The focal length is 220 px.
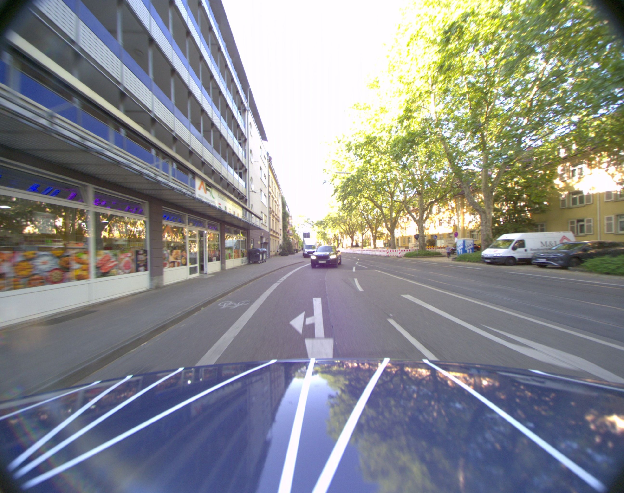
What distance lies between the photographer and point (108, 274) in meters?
5.93

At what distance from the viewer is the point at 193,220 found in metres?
11.1

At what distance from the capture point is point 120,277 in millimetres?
6286

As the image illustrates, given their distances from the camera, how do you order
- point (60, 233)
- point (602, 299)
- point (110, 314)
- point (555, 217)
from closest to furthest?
point (110, 314) < point (602, 299) < point (60, 233) < point (555, 217)

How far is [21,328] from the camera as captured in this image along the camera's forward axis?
161 inches

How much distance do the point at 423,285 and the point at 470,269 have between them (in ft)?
30.2

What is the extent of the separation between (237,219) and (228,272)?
13.0ft

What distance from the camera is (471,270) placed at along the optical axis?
14292 millimetres

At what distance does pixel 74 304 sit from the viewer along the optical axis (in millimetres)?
5036

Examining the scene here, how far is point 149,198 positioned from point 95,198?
1316 mm

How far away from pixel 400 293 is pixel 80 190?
379 inches

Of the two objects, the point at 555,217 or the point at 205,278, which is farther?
the point at 555,217

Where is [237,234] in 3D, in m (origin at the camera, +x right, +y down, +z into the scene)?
(-6.16, -1.22, 17.82)

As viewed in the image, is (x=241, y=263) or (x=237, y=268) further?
(x=241, y=263)

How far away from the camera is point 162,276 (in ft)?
26.8

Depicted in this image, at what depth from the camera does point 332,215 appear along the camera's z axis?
229 ft

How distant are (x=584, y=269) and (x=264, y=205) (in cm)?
2775

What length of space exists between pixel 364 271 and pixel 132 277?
490 inches

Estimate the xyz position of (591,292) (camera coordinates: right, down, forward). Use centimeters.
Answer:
(939, 147, 740)

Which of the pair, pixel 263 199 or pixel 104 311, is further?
pixel 263 199

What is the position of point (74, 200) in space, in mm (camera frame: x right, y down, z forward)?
(-6255, -1259, 5748)

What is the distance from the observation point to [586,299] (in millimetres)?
6440

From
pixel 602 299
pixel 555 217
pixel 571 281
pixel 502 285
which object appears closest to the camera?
pixel 602 299
